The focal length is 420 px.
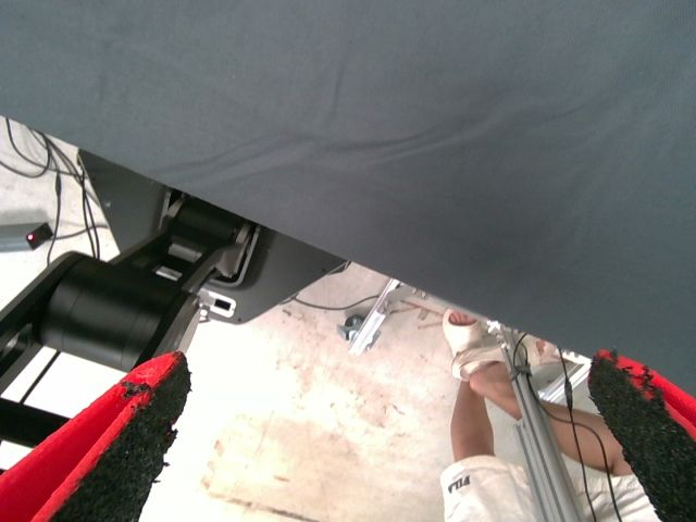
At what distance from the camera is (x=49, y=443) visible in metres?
0.07

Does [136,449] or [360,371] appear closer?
[136,449]

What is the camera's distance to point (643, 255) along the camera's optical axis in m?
0.26

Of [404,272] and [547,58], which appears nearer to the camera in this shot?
[547,58]

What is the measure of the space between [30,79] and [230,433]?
1509 mm

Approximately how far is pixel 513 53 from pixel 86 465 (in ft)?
0.75

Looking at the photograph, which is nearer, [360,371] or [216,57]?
[216,57]

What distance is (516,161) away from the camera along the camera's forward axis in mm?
233

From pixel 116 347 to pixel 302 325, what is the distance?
3.136ft

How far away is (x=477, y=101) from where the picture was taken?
0.22 meters

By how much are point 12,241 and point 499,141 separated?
129.4cm

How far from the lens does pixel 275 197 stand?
243 millimetres

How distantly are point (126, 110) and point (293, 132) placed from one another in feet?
0.29

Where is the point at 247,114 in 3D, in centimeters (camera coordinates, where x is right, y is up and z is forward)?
(-5.7, 7.4, 22.1)

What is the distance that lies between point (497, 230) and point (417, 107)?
8.9 cm

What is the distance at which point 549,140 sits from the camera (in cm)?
22.7

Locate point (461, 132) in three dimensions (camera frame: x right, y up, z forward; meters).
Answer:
(0.058, 0.066, 0.225)

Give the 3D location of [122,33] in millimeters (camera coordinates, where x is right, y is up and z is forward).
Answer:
(-114, 109, 202)

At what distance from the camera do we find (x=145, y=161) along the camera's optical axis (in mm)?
234

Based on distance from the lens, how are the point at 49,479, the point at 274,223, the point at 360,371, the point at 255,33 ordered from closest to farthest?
the point at 49,479 < the point at 255,33 < the point at 274,223 < the point at 360,371

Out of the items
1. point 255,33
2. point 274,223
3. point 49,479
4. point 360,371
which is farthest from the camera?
point 360,371

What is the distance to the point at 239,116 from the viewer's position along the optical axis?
22.2 centimetres

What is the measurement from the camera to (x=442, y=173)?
23.7 centimetres
